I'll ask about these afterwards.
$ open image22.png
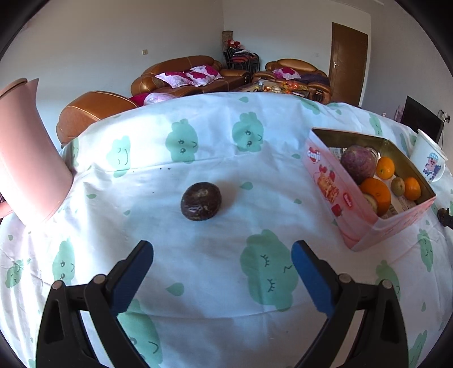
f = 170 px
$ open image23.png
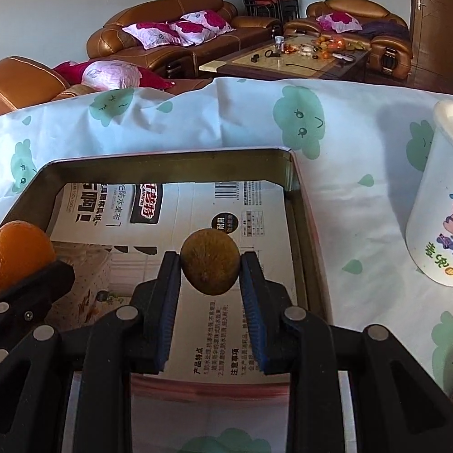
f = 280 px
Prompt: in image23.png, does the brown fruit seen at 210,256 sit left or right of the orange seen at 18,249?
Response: right

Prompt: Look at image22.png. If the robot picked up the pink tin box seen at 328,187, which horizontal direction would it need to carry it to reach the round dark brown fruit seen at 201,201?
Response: left

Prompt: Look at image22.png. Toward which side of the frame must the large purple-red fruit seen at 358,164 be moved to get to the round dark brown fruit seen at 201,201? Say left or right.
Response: left

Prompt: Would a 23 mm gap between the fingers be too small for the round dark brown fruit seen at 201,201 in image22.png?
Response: yep

